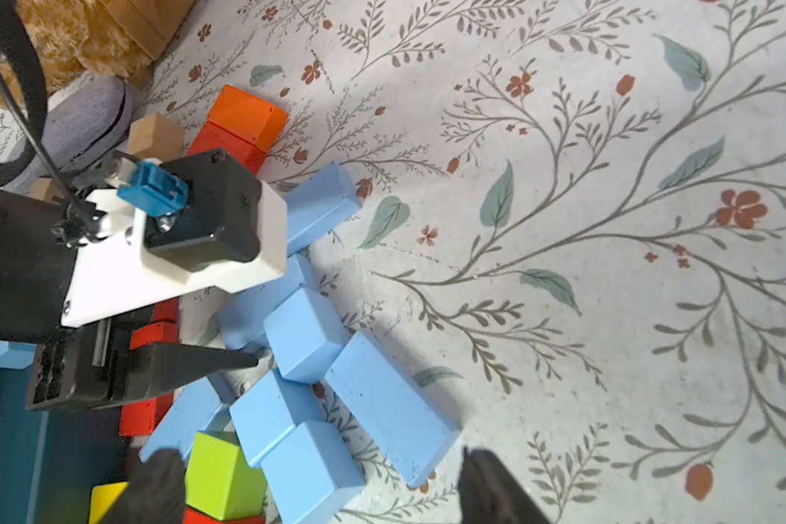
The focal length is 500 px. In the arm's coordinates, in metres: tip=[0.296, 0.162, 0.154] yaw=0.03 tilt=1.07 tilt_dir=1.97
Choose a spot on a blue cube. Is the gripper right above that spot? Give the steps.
Blue cube: at (306, 330)
Spot straight below the gripper: (520, 483)
Offset right in the image ≈ -0.082 m
Offset up in the image ≈ 0.060 m
Image right, in the arm's axes = (cos(yaw), sin(yaw)) = (cos(0.03), sin(0.03)) = (1.000, 0.030)
Image up, in the arm's axes = (-sin(yaw), cos(yaw)) = (-0.030, 1.000)
Move = offset right × image right + offset up × image up = -0.082 × (1.000, 0.030) + 0.060 × (-0.030, 1.000) = (-0.084, 0.058) m
Goal = tip + move = (0.296, 0.162) + (-0.084, 0.058) = (0.212, 0.220) m
Length of the move = √((-0.084)² + 0.058²) = 0.102 m
Lined up (within 0.02 m)? 0.102 ≥ 0.02, so no
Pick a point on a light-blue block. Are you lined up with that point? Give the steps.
Light-blue block: at (400, 417)
Spot straight below the gripper: (520, 483)
Offset right in the image ≈ -0.043 m
Offset up in the image ≈ 0.023 m
Image right, in the arm's axes = (cos(yaw), sin(yaw)) = (cos(0.03), sin(0.03)) = (1.000, 0.030)
Image up, in the arm's axes = (-sin(yaw), cos(yaw)) = (-0.030, 1.000)
Move = offset right × image right + offset up × image up = -0.043 × (1.000, 0.030) + 0.023 × (-0.030, 1.000) = (-0.044, 0.022) m
Goal = tip + move = (0.296, 0.162) + (-0.044, 0.022) = (0.252, 0.184) m
Length of the move = √((-0.044)² + 0.022²) = 0.049 m
Lined up (within 0.02 m)? 0.049 ≥ 0.02, so no
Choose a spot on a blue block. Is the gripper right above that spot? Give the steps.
Blue block: at (310, 470)
Spot straight below the gripper: (520, 483)
Offset right in the image ≈ -0.079 m
Offset up in the image ≈ 0.003 m
Image right, in the arm's axes = (cos(yaw), sin(yaw)) = (cos(0.03), sin(0.03)) = (1.000, 0.030)
Image up, in the arm's axes = (-sin(yaw), cos(yaw)) = (-0.030, 1.000)
Move = offset right × image right + offset up × image up = -0.079 × (1.000, 0.030) + 0.003 × (-0.030, 1.000) = (-0.079, 0.001) m
Goal = tip + move = (0.296, 0.162) + (-0.079, 0.001) = (0.217, 0.163) m
Length of the move = √((-0.079)² + 0.001²) = 0.079 m
Lined up (within 0.02 m)? 0.079 ≥ 0.02, so no
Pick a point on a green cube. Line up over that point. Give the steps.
Green cube: at (226, 486)
Spot straight below the gripper: (520, 483)
Offset right in the image ≈ -0.127 m
Offset up in the image ≈ -0.002 m
Image right, in the arm's axes = (cos(yaw), sin(yaw)) = (cos(0.03), sin(0.03)) = (1.000, 0.030)
Image up, in the arm's axes = (-sin(yaw), cos(yaw)) = (-0.030, 1.000)
Move = offset right × image right + offset up × image up = -0.127 × (1.000, 0.030) + (-0.002) × (-0.030, 1.000) = (-0.127, -0.006) m
Goal = tip + move = (0.296, 0.162) + (-0.127, -0.006) = (0.169, 0.156) m
Length of the move = √((-0.127)² + (-0.006)²) = 0.127 m
Lined up already (within 0.02 m)? 0.127 ≥ 0.02, so no
